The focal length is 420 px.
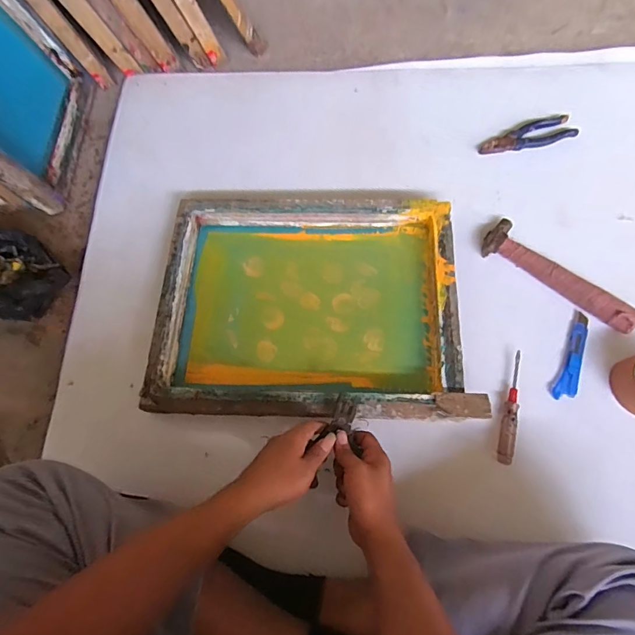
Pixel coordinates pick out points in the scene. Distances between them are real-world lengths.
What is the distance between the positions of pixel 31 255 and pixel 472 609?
0.800m

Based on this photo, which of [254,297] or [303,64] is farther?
[303,64]

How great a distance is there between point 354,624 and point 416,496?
202 millimetres

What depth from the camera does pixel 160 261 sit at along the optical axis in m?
0.682

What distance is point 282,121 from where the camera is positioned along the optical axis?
842 mm

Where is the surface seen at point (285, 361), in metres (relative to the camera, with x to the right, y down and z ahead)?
(-0.051, 0.069, 0.657)

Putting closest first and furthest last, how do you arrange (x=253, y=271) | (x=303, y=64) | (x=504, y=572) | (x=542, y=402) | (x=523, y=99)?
(x=504, y=572) → (x=542, y=402) → (x=253, y=271) → (x=523, y=99) → (x=303, y=64)

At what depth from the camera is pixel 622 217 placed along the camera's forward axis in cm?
73.0

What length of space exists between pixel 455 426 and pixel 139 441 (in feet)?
1.521

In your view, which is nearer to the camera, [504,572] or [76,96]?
[504,572]

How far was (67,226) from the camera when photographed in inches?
30.85

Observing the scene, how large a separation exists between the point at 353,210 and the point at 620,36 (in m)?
0.779

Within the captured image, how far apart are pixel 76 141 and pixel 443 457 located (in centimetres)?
88.3

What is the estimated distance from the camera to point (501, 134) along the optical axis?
792 millimetres

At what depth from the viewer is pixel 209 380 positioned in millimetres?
644

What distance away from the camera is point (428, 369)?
0.637 m

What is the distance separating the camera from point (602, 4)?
0.950 meters

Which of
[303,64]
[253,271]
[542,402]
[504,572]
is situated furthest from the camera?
[303,64]

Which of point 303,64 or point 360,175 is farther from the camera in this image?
point 303,64

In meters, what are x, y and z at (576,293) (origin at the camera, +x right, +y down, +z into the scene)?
(0.398, -0.036, 0.645)

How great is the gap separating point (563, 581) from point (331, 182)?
2.287 ft

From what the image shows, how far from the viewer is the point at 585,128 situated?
79.2 cm

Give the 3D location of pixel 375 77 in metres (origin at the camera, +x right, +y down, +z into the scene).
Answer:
(0.115, -0.475, 0.829)
